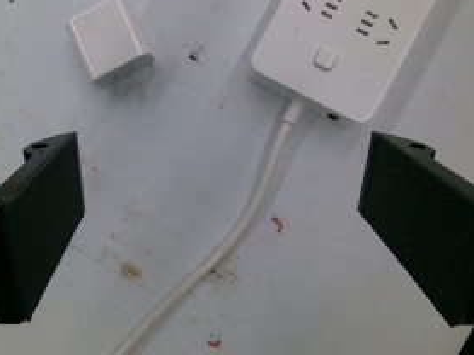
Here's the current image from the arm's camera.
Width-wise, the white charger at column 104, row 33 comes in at 0.042 meters.
